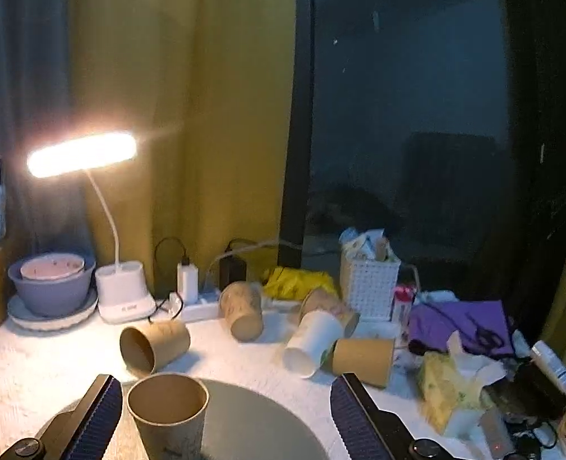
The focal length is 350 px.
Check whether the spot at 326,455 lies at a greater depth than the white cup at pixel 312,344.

no

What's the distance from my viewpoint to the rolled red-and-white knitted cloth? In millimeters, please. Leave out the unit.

not in view

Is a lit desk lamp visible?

yes

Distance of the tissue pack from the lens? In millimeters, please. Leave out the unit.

349

